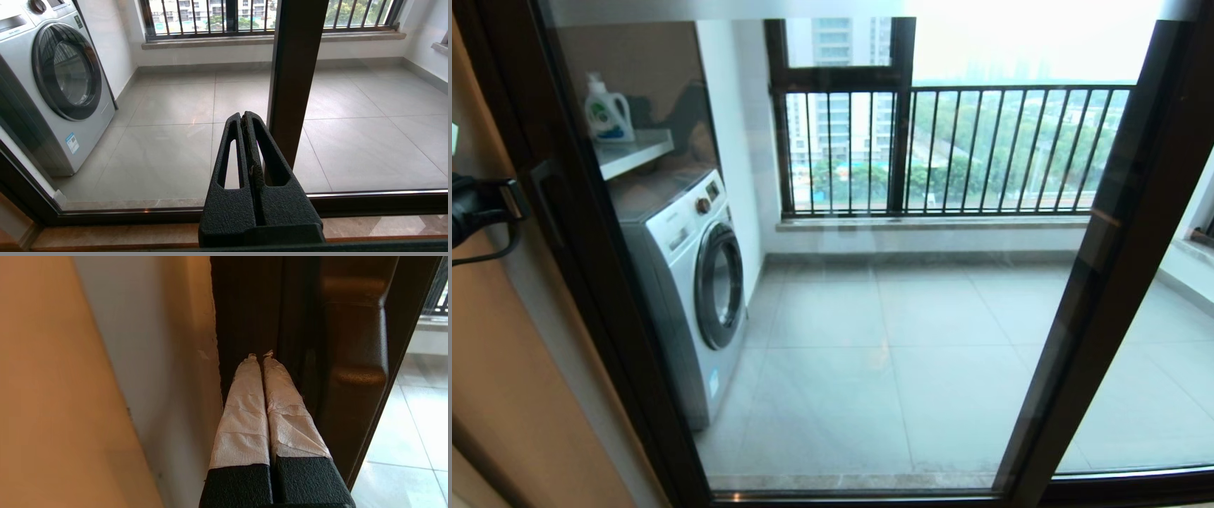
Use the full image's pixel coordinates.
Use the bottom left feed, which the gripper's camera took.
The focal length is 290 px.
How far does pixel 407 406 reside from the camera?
1.561 m

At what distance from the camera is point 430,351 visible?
1.751 meters

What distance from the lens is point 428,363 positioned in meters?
1.798

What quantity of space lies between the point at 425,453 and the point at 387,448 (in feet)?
0.553

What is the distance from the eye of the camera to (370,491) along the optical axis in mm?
1225

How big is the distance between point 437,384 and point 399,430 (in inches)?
19.41

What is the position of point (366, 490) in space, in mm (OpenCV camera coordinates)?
(626, 479, 1225)

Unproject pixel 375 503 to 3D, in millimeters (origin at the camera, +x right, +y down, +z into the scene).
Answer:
(645, 517, 1179)

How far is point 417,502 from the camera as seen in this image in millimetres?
1160

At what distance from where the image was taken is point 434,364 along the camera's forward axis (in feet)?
5.870

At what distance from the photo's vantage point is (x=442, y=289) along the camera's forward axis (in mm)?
1668

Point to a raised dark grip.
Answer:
(356, 347)

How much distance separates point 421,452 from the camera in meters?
1.337

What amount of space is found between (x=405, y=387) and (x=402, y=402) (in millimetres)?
147
